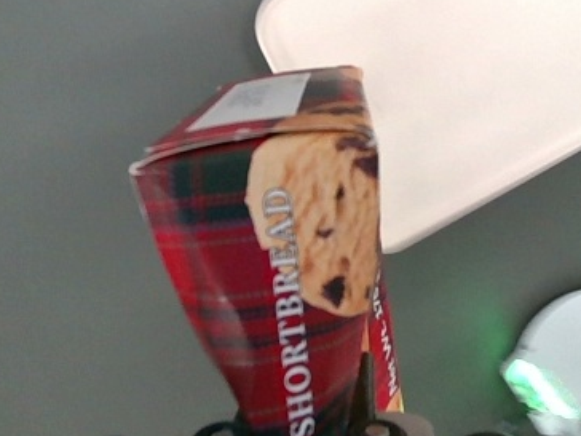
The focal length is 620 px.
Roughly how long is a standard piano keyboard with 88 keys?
About 1.2 metres

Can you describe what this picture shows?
A red tartan box of shortbread is seen up close above a grey surface, with a pale flat object behind it and a round white object with a green glow off to the side.

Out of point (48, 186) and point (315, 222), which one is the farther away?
Point (48, 186) is further away.

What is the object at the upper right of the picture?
It is a pale, flat, tray-like object with rounded corners.

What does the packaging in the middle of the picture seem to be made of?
Thin printed cardboard

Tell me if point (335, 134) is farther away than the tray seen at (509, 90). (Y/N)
N.

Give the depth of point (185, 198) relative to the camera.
Its depth is about 9.4 centimetres.

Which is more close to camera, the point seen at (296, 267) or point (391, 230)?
the point seen at (296, 267)

